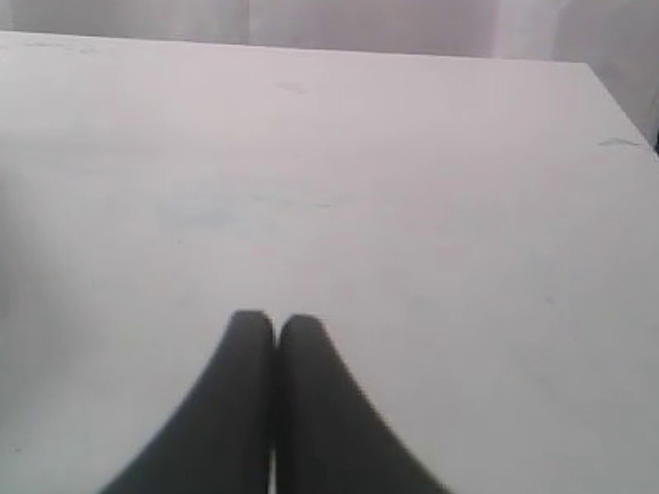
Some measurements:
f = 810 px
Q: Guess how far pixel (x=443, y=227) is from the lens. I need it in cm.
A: around 50.8 centimetres
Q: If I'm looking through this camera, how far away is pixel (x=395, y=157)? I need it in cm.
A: around 58.0 centimetres
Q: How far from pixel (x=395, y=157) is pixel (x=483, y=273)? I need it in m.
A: around 0.139 metres
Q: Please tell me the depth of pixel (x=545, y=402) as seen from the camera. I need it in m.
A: around 0.391 metres
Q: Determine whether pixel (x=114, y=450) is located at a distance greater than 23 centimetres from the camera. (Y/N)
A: Y
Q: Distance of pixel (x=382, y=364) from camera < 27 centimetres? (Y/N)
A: N
